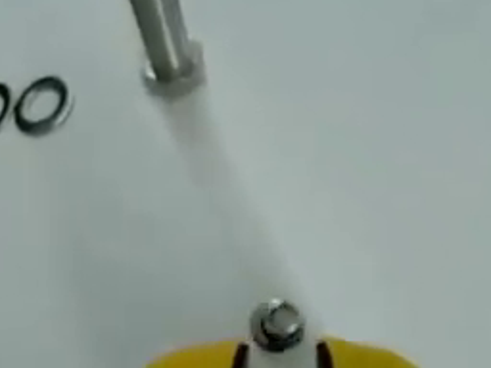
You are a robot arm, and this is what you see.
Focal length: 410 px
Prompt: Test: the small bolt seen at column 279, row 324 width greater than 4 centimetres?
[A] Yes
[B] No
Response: [B] No

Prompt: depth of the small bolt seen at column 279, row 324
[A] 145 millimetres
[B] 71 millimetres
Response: [A] 145 millimetres

